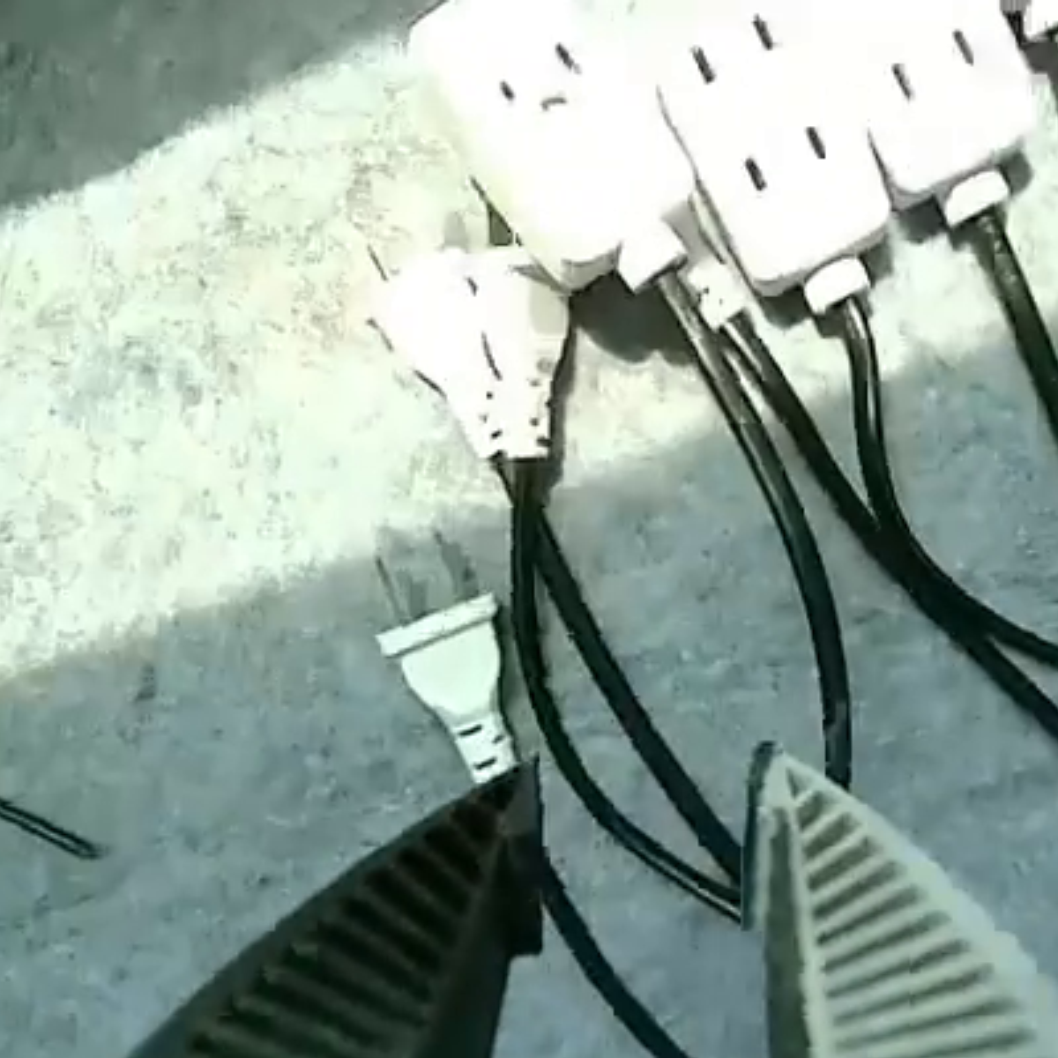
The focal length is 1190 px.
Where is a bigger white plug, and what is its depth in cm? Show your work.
Position in the image: (551, 117)
Edge pixels: (473, 179), (651, 90)
Size in pixels = √((651 − 473)² + (179 − 90)²) = 199 px
True size ≈ 3.7 cm
Depth = focal length × true size ÷ size in pixels = 1190 × 3.7 ÷ 199 = 22.1 cm
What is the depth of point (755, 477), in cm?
23.3
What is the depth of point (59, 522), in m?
0.25
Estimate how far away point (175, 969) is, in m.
0.25
